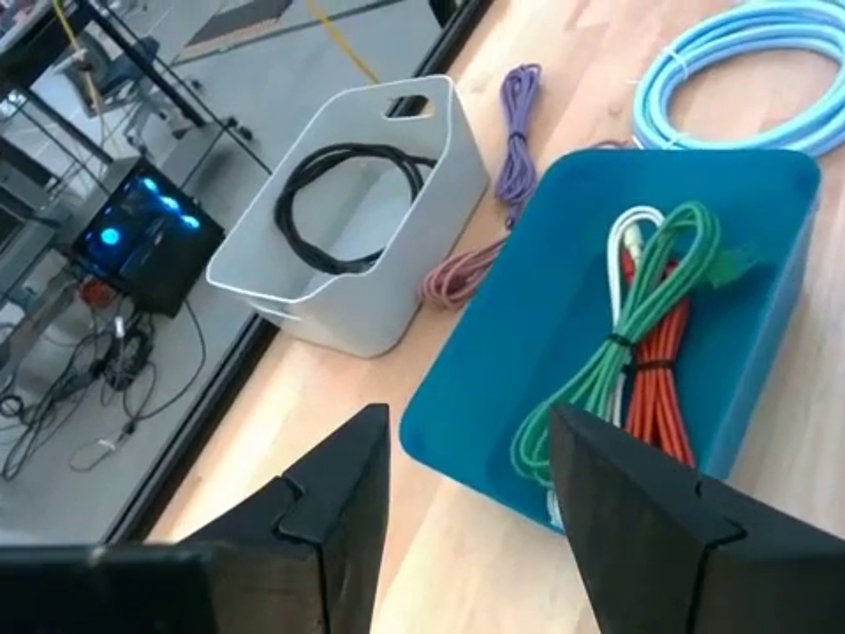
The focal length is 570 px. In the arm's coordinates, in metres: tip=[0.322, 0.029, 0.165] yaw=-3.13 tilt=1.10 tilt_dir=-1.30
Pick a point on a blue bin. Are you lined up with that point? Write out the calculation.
Blue bin: pixel (536, 324)
Where the gripper would land if lowered vertically: (634, 616)
Error right in the image: about -0.015 m
Error up in the image: about 0.146 m
Image right, in the arm's axes = (cos(yaw), sin(yaw)) = (cos(-3.13), sin(-3.13)) = (-1.000, -0.012)
Image up, in the arm's axes = (-sin(yaw), cos(yaw)) = (0.012, -1.000)
Move = error right * image right + error up * image up = -0.015 * (-1.000, -0.012) + 0.146 * (0.012, -1.000) = (0.017, -0.146) m
New position = tip + move = (0.322, 0.029) + (0.017, -0.146) = (0.339, -0.117) m
Length of the move = sqrt(0.017^2 + (-0.146)^2) = 0.147 m
Lined up (within 0.02 m)? 0.147 >= 0.02, so no
